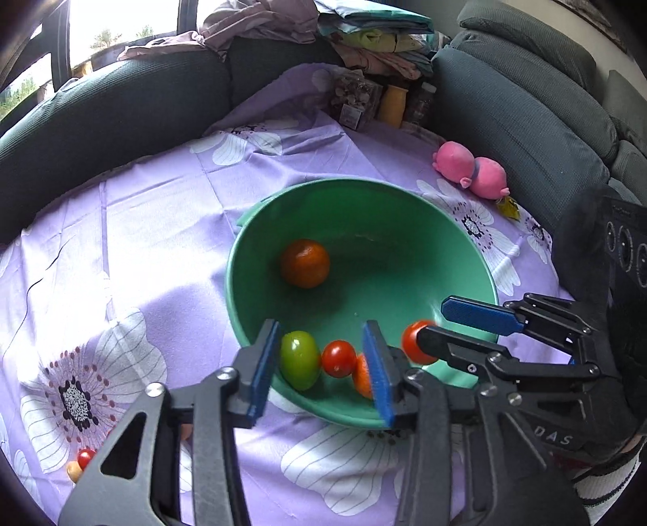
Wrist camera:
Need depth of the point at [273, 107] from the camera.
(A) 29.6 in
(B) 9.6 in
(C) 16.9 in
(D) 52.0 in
(C)
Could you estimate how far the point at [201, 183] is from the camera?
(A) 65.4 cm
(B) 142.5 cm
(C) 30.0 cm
(C)
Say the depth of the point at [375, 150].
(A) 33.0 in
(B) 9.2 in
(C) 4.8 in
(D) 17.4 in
(D)
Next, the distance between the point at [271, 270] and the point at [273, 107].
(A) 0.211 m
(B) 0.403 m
(B)
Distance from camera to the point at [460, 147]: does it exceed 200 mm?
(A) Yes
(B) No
(A)
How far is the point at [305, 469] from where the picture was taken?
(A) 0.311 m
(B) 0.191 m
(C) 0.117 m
(C)
